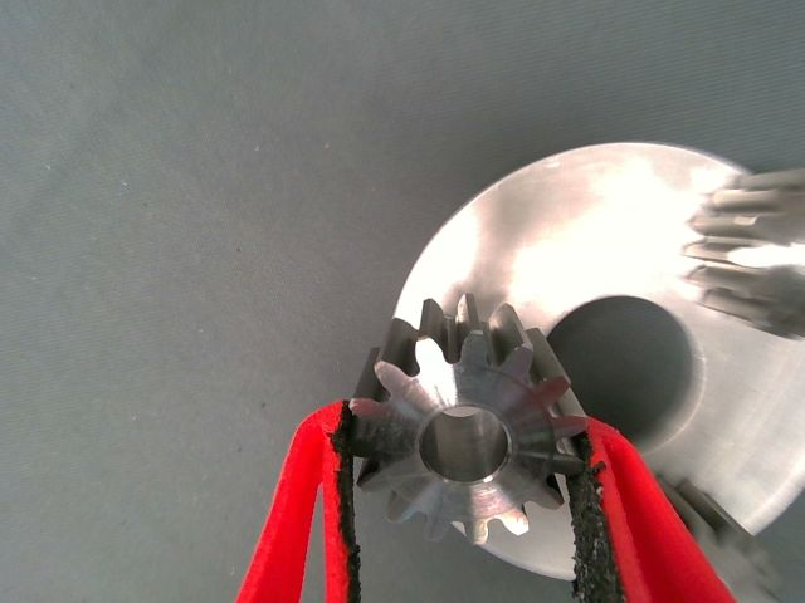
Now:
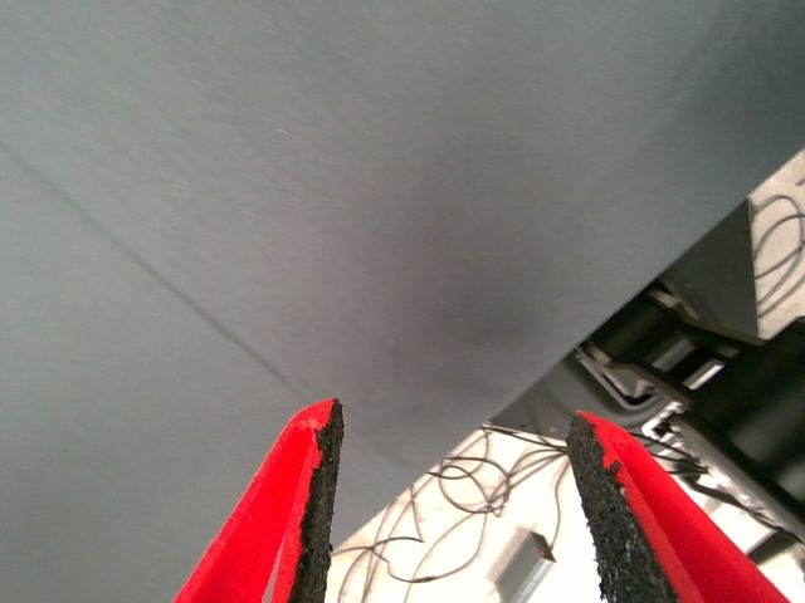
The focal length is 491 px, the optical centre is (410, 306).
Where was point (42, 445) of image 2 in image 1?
out of view
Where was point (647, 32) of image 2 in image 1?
out of view
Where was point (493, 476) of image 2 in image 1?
out of view
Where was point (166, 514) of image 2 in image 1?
out of view
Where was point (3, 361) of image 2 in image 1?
out of view
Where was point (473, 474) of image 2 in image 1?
out of view
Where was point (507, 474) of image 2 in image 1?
out of view
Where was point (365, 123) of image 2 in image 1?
out of view
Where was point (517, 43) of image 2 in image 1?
out of view
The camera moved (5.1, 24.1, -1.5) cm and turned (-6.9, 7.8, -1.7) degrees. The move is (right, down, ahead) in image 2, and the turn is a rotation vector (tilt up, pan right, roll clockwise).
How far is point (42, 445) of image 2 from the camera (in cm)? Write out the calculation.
Same point in image 1: out of view, so can't triangulate
Depth by eye ≈ 25.2 cm
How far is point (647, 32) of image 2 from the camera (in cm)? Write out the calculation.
Same point in image 1: out of view, so can't triangulate
Depth by eye ≈ 21.8 cm
